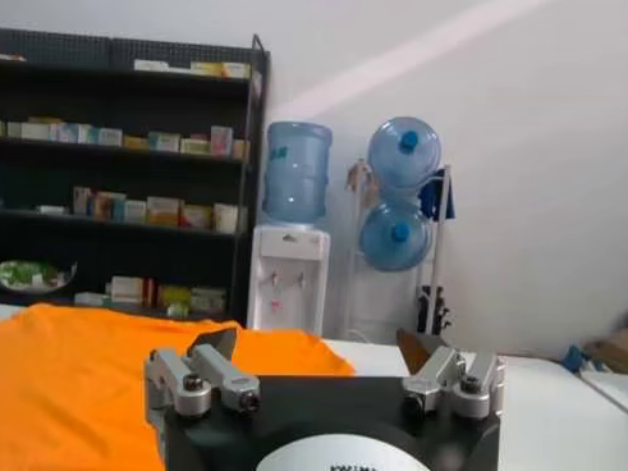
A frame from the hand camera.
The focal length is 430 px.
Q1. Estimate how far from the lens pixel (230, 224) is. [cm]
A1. 172 cm.

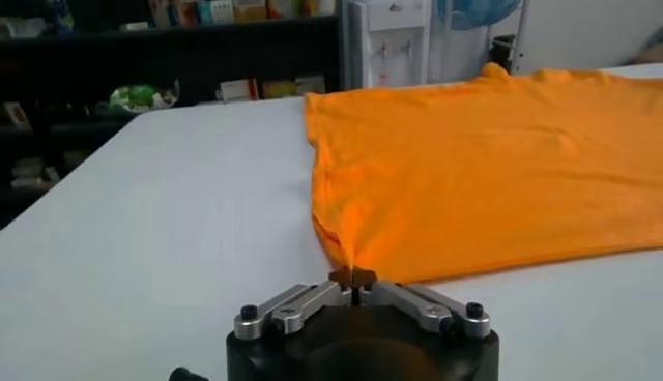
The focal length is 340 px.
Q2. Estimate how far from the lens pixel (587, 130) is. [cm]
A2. 41 cm.

